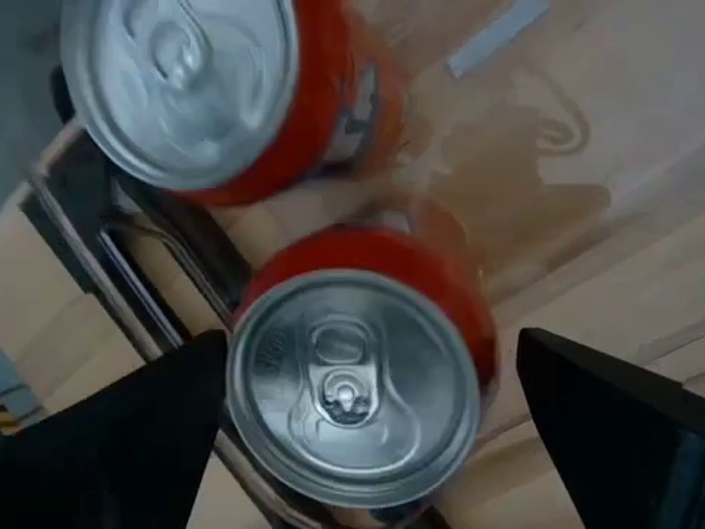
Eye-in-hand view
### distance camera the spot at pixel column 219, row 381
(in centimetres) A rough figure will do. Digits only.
10

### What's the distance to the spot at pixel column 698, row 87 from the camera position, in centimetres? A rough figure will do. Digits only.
18

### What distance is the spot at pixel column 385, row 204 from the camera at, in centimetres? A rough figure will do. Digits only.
22

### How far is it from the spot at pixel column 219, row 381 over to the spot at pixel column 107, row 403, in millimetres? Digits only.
33

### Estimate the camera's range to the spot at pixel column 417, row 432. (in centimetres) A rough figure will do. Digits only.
11

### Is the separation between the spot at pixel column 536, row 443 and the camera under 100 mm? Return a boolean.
false

